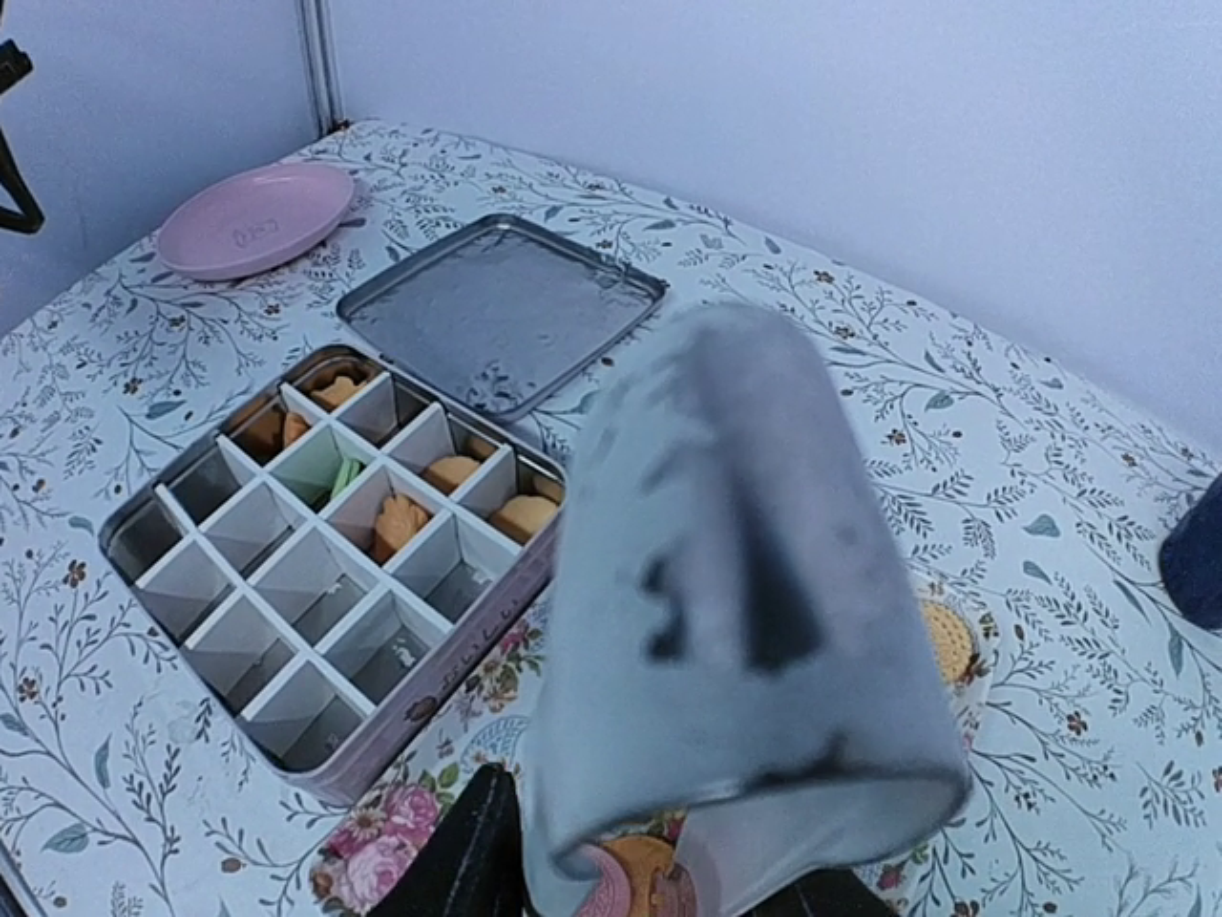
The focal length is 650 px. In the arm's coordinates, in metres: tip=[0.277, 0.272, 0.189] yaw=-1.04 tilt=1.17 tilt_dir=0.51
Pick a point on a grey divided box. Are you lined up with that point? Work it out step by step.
Grey divided box: pixel (329, 648)
Spot straight below the gripper: (597, 877)
Error right in the picture ≈ -0.108 m
Error up in the picture ≈ 0.077 m
Picture right, in the arm's axes = (cos(yaw), sin(yaw)) = (cos(-1.04), sin(-1.04)) = (0.506, -0.862)
Picture up, in the arm's axes = (-sin(yaw), cos(yaw)) = (0.862, 0.506)
Move = error right × picture right + error up × picture up = -0.108 × (0.506, -0.862) + 0.077 × (0.862, 0.506) = (0.012, 0.132) m
Target = tip + move = (0.277, 0.272) + (0.012, 0.132) = (0.289, 0.404) m
Distance to move = √(0.012² + 0.132²) = 0.133 m
Lined up (within 0.02 m)? 0.133 ≥ 0.02, so no
